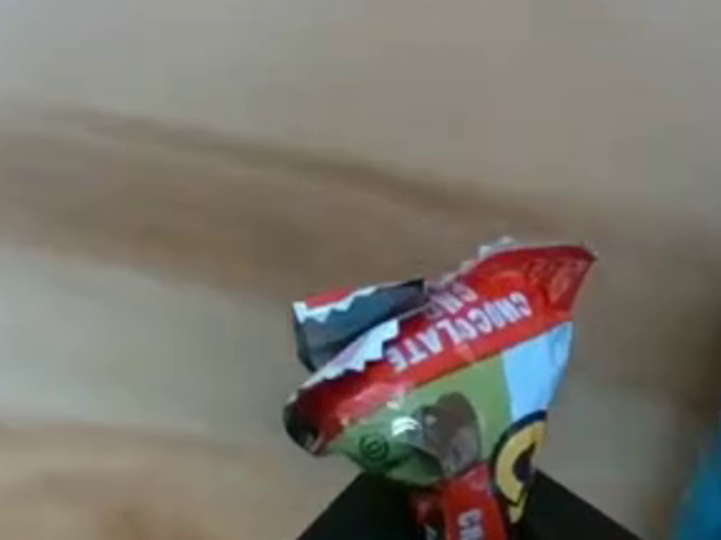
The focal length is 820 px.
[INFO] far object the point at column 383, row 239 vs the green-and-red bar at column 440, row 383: The point at column 383, row 239
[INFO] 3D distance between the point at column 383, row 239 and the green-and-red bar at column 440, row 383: 2.9 cm
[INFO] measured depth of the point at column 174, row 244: 10.4 cm
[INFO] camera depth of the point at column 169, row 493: 12.2 cm
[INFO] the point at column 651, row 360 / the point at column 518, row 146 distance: 3.6 cm
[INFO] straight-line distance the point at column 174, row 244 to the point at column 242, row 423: 2.8 cm
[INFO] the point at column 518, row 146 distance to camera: 9.7 cm
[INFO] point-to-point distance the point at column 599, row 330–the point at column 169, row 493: 6.8 cm
